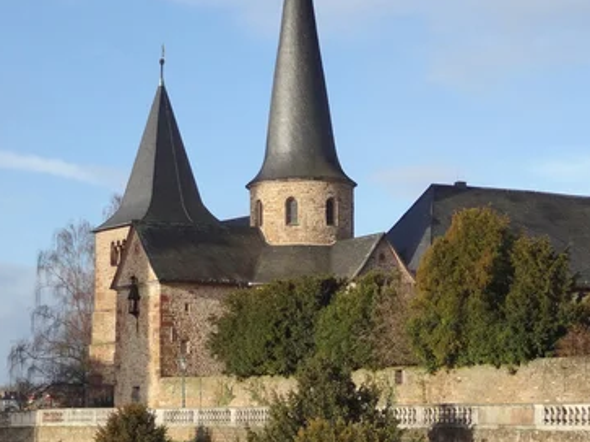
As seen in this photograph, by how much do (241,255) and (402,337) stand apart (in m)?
15.0

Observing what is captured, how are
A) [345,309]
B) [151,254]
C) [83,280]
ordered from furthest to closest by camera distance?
[83,280], [151,254], [345,309]

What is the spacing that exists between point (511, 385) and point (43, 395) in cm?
3816

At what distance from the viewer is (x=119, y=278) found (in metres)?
53.1

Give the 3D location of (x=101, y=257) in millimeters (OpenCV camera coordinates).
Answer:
(-8134, 1544, 64021)

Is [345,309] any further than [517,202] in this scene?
No

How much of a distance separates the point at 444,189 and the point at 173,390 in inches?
526

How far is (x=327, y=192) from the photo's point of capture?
55.1 meters

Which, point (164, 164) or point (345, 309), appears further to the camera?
point (164, 164)

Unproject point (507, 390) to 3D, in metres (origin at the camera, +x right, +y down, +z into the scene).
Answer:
(4.82, 3.85, 34.00)

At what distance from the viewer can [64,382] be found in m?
66.2

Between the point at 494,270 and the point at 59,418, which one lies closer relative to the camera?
the point at 494,270

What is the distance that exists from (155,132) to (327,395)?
35.5m

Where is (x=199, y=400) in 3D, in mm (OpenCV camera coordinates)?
(-2961, 5549, 46750)

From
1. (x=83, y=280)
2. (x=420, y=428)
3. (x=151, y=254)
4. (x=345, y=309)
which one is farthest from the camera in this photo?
(x=83, y=280)

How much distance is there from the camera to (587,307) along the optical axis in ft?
115

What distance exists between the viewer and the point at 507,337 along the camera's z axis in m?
34.6

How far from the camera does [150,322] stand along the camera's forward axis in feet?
166

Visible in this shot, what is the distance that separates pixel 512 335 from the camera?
34.5 metres

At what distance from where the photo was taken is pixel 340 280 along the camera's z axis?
4595cm

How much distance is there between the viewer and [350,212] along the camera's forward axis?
55.9m

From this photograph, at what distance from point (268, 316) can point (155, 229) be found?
31.1 feet

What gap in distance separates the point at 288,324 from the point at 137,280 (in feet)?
31.3
